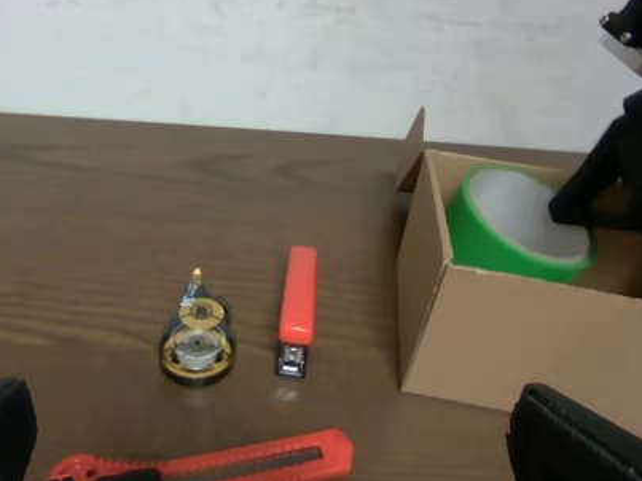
The 3D distance between the spot at (66,276) and the spot at (408,441) comes to 10 inches.
The camera sees the spot at (505,285) at a depth of 10 inches.
The spot at (389,461) appears at a camera distance of 11 inches.
The distance of the spot at (233,459) from the spot at (384,349) is about 5 inches.
